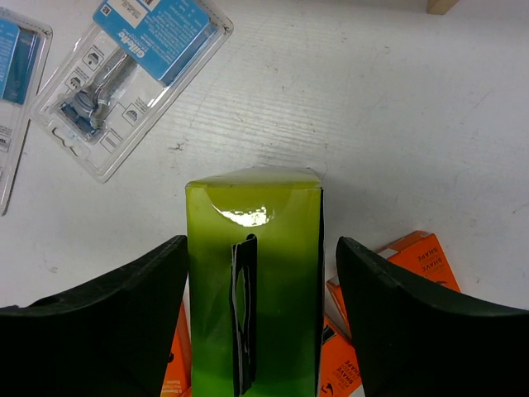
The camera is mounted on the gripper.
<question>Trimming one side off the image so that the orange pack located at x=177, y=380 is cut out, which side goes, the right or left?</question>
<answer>left</answer>
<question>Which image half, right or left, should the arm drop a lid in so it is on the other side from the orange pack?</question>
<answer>right</answer>
